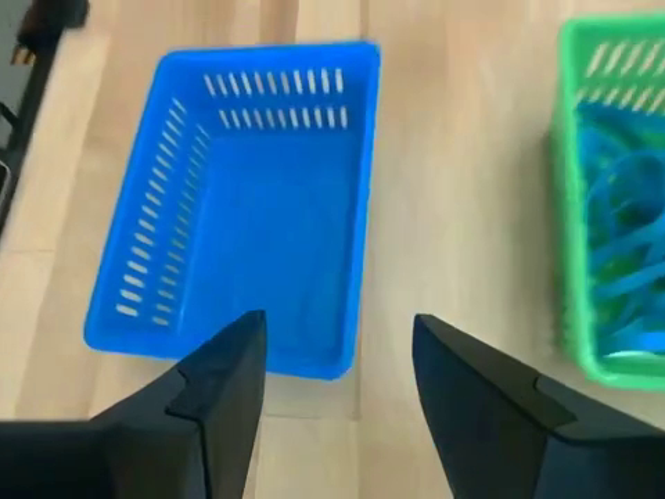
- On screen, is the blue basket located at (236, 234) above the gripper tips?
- Yes.
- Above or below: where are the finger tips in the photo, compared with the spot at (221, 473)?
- In the photo, the finger tips are above the spot at (221, 473).
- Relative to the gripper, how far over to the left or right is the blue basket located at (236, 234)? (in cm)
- The lateral move that lines the hand up with the blue basket located at (236, 234) is 4.6 cm to the left.
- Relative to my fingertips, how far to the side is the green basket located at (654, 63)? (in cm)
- For the fingers to line up with the green basket located at (654, 63), the hand should shift 14.6 cm to the right.
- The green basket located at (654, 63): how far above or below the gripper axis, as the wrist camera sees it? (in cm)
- According to the wrist camera, the green basket located at (654, 63) sits relative to the claw's center line at 6.3 cm up.
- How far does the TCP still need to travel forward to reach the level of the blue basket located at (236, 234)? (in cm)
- The fingertips would draw level with the blue basket located at (236, 234) after a forward move of 14.0 cm.
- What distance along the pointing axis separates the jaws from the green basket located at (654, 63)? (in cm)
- Looking down the gripper's axis, the fingertips are behind the green basket located at (654, 63) by 11.7 cm.
